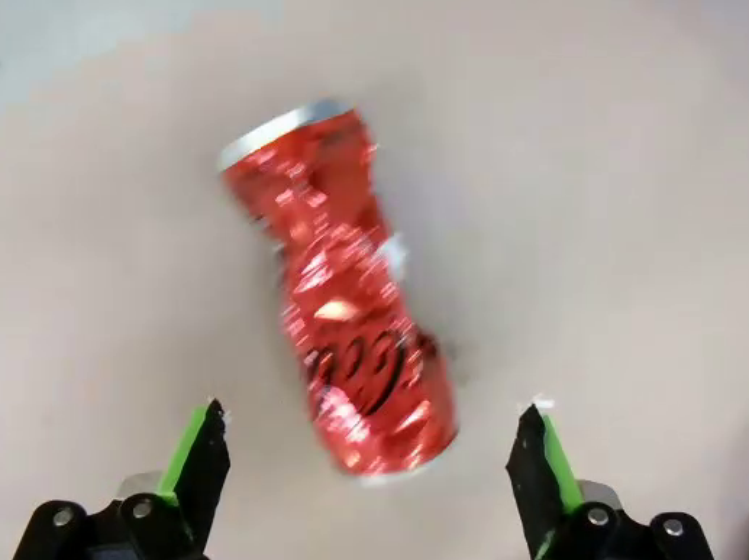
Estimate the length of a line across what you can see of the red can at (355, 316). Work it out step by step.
Actual span ≈ 12.6 cm
Endpoints: (282, 116), (411, 469)
Apparent span = √((411 - 282)² + (469 - 116)²) = 376 px
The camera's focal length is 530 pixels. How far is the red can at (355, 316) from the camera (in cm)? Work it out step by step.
Distance from the camera = focal length × actual span / apparent span = 530 × 12.6 / 376 = 17.8 cm
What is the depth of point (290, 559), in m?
0.237
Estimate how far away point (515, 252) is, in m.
0.210
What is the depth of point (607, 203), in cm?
20.5
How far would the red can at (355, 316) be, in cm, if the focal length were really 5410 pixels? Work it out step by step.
Distance from the camera = focal length × actual span / apparent span = 5410 × 12.6 / 376 = 181.3 cm
